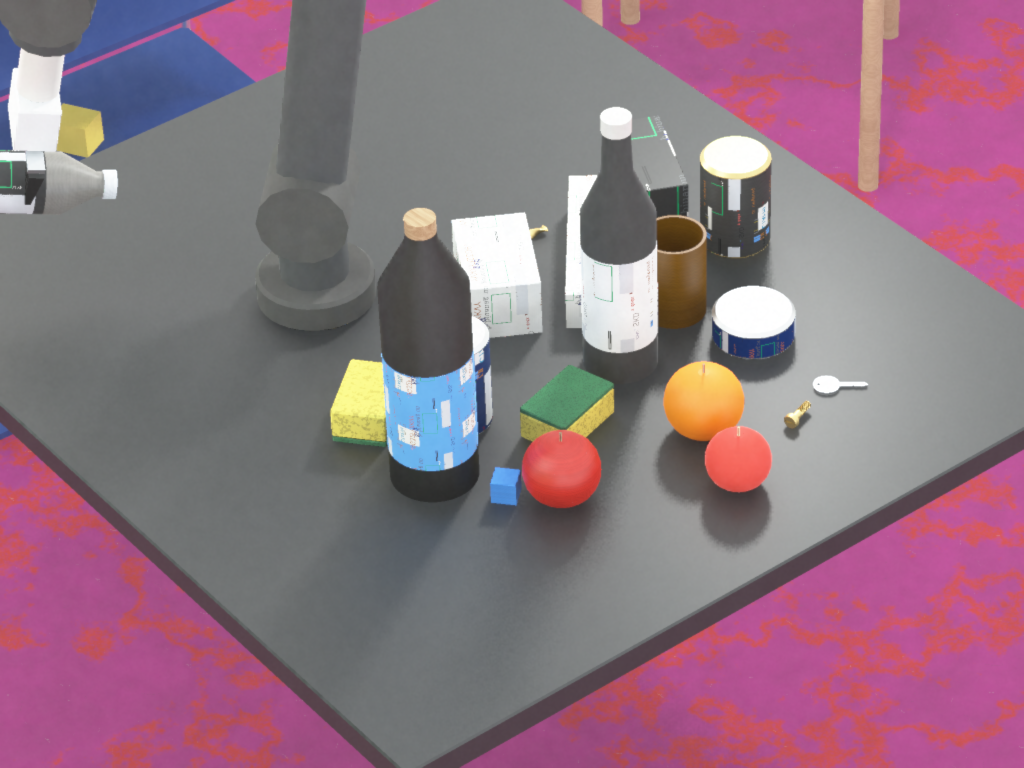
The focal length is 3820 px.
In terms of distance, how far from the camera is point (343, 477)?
375.2 centimetres

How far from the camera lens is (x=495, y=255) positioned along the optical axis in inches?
154.30

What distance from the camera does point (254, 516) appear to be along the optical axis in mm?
3710

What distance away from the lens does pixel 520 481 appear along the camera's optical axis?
3718 millimetres

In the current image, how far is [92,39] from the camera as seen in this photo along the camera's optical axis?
470.5 centimetres

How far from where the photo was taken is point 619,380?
3849 mm

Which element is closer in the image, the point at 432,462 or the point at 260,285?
the point at 432,462

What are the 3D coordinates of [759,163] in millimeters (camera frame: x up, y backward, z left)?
(228, -3953, -256)

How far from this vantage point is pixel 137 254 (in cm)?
405.0

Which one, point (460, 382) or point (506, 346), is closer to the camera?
point (460, 382)

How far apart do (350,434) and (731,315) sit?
41.1cm

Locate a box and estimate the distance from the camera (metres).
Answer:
(500, 272), 3.896 metres

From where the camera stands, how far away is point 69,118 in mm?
4938

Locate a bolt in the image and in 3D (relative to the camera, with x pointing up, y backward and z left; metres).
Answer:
[794,417], at (-0.033, -3.779, -0.279)

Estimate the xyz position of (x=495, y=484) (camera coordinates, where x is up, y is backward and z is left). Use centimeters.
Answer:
(-9.7, -369.8, 1.6)

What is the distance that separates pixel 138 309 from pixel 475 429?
0.46 metres

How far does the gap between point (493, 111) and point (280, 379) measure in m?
0.51

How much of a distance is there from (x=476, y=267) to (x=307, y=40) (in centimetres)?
31.7
